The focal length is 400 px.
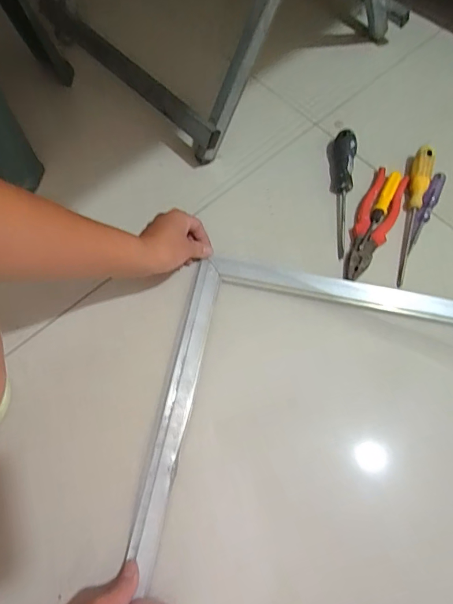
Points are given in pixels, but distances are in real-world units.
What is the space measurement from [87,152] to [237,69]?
38.7cm

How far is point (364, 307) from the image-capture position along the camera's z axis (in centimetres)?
50.8

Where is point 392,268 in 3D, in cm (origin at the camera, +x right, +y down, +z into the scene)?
(22.6, -4.5, 54.1)

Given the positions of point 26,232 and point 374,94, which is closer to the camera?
point 26,232

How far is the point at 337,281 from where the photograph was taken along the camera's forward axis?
52.0cm

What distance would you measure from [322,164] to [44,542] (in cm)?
59.9

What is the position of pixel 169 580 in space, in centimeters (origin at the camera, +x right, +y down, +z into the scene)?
(-5.9, 28.5, 40.7)

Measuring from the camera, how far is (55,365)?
0.470 m

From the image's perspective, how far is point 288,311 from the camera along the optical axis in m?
0.507

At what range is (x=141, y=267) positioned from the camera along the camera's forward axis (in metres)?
0.432

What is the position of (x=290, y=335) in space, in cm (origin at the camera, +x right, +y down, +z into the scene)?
(8.0, 4.2, 49.8)

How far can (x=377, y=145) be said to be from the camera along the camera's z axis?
69.6 centimetres

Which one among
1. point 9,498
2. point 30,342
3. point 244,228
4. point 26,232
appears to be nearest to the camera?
point 26,232

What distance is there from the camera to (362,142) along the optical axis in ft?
2.239

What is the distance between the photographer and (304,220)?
55.9cm

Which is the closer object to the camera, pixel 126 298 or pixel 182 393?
pixel 182 393

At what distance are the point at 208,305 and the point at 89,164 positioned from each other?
45.4 centimetres

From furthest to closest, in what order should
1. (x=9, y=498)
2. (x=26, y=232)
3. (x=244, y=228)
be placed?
(x=244, y=228) → (x=9, y=498) → (x=26, y=232)

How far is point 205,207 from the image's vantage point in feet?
1.869

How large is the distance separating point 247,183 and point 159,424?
0.358m

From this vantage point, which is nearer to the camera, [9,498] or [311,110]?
[9,498]

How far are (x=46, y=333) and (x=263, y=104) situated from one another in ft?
1.585

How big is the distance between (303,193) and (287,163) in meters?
0.062
